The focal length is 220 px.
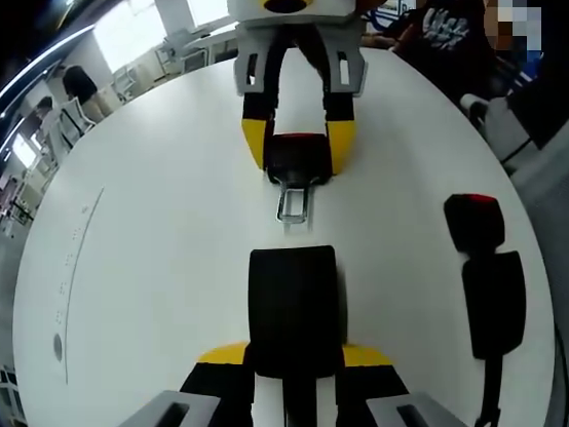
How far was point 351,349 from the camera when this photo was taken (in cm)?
8.3

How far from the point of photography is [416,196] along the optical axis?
0.161 metres

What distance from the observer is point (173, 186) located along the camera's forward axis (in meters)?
0.211

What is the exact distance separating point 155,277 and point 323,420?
0.553 feet

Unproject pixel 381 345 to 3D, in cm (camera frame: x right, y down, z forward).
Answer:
(6.1, 8.1, 10.7)

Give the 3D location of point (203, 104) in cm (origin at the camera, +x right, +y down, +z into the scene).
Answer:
(-13.4, -18.5, 31.3)

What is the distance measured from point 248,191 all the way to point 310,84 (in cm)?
21.9

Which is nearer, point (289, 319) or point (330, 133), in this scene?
point (289, 319)

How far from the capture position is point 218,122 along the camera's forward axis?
264 millimetres

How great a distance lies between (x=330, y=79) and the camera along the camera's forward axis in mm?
137

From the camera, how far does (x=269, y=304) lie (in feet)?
0.340

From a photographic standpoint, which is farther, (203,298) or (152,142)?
(152,142)

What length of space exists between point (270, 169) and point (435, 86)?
36.8 cm

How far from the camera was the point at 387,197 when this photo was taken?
0.164m

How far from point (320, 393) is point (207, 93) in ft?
1.442

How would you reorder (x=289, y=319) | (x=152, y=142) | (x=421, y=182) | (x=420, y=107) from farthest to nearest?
1. (x=152, y=142)
2. (x=420, y=107)
3. (x=421, y=182)
4. (x=289, y=319)

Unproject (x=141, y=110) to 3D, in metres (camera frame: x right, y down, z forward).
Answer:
(-0.346, -0.263, 0.403)

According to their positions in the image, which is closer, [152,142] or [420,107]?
[420,107]

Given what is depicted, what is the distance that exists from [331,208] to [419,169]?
100mm

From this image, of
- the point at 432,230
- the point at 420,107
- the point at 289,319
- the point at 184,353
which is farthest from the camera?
the point at 420,107

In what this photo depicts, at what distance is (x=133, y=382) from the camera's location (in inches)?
4.22

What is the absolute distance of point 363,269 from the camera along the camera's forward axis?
0.137 metres

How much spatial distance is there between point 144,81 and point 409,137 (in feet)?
14.644
